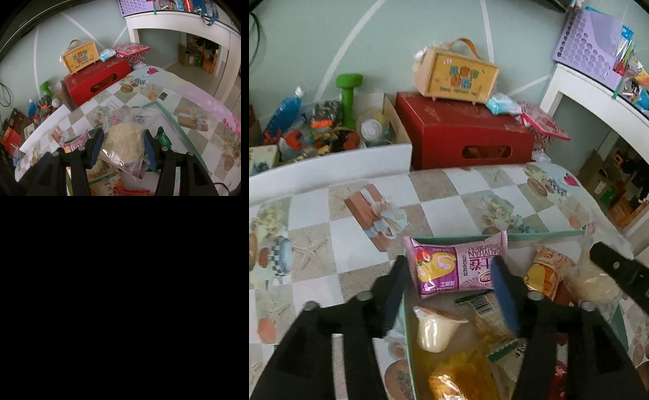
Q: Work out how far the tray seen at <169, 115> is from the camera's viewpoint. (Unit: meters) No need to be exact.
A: Around 0.20m.
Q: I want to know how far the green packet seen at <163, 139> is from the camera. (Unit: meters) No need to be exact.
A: 0.16m, roughly.
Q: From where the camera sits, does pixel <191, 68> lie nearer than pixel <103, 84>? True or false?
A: false
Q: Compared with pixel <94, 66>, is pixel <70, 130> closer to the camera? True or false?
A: true
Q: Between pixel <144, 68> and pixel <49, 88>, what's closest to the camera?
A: Pixel <144, 68> is closer to the camera.
